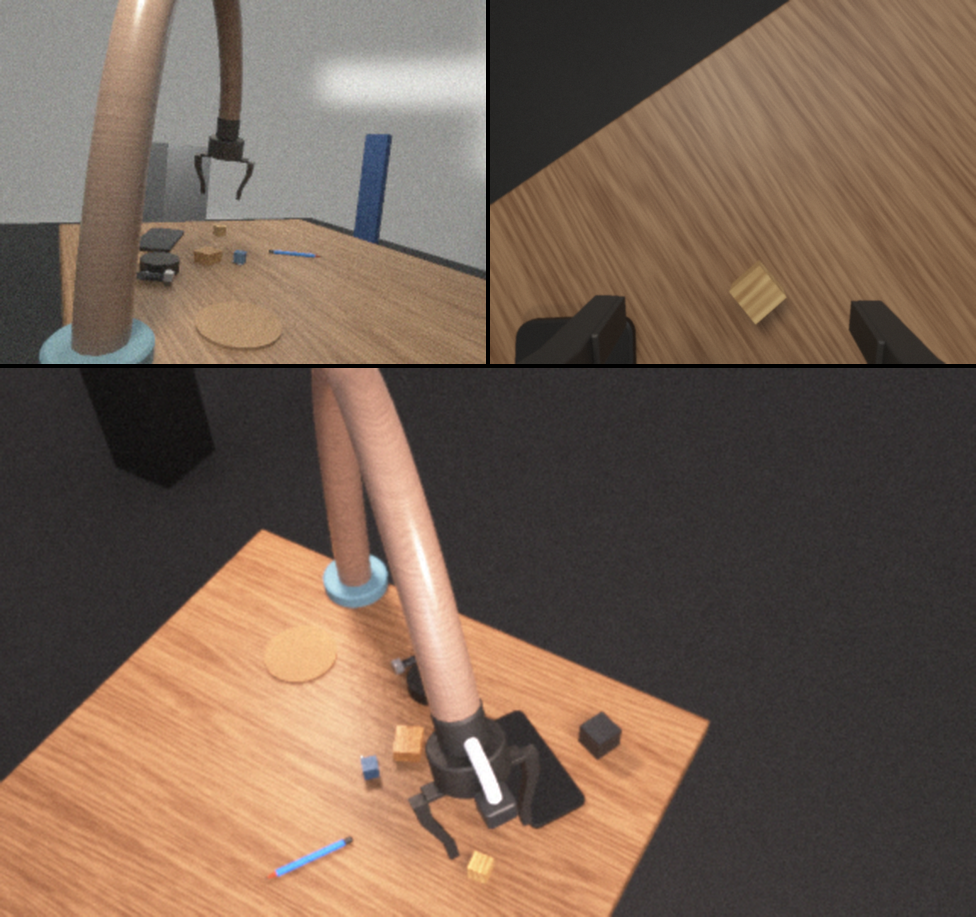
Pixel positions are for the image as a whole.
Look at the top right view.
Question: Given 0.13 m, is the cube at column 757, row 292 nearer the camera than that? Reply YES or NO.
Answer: NO

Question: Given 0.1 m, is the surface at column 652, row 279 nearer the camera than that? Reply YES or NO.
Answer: NO

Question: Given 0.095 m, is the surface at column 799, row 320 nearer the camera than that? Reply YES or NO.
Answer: NO

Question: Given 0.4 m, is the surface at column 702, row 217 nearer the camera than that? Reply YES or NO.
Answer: YES

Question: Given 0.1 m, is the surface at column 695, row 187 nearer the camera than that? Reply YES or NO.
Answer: NO

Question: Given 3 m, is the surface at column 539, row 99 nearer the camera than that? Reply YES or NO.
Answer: YES

